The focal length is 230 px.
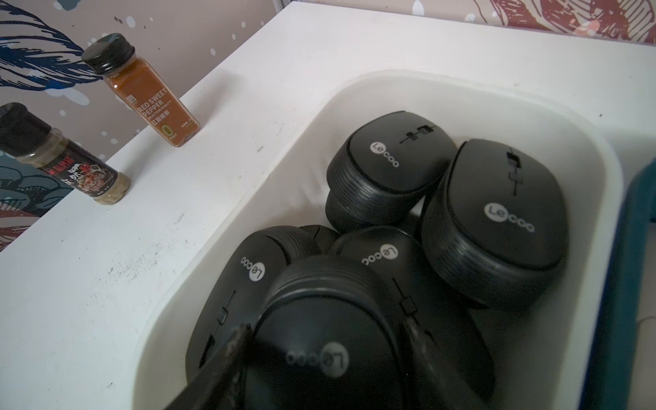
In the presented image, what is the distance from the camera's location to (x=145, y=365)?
116mm

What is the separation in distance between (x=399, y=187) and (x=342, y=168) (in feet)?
0.111

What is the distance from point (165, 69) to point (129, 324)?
0.368 m

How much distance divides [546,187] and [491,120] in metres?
0.049

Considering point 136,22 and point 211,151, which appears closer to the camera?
point 211,151

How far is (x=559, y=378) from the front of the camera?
7.7 cm

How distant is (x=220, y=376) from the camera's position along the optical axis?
0.222ft

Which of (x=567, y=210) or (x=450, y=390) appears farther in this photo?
(x=567, y=210)

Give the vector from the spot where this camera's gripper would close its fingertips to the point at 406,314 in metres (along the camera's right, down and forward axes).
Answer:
(0.036, -0.003, 0.008)

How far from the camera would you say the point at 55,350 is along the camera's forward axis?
0.200 metres

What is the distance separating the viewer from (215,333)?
11.8 centimetres

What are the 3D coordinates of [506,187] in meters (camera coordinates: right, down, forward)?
(0.091, -0.007, 0.116)

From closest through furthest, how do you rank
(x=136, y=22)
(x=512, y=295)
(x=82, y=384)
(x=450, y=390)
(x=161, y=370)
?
(x=450, y=390)
(x=512, y=295)
(x=161, y=370)
(x=82, y=384)
(x=136, y=22)

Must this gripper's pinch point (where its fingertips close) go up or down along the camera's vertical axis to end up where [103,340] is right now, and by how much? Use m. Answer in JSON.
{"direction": "down", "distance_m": 0.059}

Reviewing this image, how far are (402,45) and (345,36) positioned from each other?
0.289ft

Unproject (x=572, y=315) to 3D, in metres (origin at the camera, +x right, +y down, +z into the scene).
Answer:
(0.091, 0.039, 0.084)

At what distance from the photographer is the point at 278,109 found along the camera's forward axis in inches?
11.27

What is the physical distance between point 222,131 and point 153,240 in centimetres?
14.1

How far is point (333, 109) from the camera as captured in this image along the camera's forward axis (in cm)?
16.9

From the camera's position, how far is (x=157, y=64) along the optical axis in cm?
37.1

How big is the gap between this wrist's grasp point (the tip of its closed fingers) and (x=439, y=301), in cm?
5.5

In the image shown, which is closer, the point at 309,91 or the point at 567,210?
the point at 567,210

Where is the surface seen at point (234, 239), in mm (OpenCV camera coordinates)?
(-56, 21, 141)

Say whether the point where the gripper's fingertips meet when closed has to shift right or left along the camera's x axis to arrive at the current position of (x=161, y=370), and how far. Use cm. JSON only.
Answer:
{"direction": "left", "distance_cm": 8.9}

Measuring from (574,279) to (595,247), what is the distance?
1.5 cm

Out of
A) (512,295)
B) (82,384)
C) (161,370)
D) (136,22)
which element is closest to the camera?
(512,295)

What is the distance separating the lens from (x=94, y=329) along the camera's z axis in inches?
7.92
